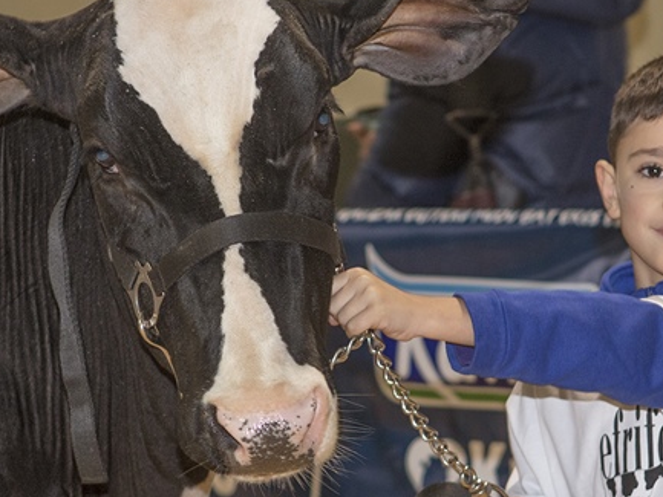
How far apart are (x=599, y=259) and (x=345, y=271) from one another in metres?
2.15

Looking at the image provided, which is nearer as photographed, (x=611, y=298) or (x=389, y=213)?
(x=611, y=298)

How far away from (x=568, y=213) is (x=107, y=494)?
84.0 inches

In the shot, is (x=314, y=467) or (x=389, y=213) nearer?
(x=314, y=467)

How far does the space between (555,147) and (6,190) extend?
2.75 metres

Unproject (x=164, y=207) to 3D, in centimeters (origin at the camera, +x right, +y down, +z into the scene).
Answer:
(-26, -6, 210)

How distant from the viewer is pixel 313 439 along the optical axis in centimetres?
194

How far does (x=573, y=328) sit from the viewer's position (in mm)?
2018

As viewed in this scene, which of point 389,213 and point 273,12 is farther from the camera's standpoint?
point 389,213

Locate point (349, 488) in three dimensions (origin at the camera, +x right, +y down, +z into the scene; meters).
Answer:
(0.06, 0.77, 4.36)

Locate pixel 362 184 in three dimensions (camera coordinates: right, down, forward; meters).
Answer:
(0.12, -0.25, 5.34)

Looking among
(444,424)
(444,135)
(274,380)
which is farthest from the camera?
(444,135)

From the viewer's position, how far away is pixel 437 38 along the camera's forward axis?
102 inches

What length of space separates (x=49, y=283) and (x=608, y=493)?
1073 mm

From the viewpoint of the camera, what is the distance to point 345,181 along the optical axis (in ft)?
24.7

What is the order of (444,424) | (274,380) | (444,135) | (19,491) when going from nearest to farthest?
(274,380) < (19,491) < (444,424) < (444,135)

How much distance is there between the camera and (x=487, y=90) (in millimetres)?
4914

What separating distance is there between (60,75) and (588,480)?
3.83 ft

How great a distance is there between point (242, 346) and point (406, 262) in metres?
2.44

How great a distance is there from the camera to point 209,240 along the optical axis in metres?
2.02

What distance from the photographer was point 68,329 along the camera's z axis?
241 cm

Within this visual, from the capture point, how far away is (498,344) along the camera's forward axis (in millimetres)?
2006

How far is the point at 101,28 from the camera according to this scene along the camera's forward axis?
221cm
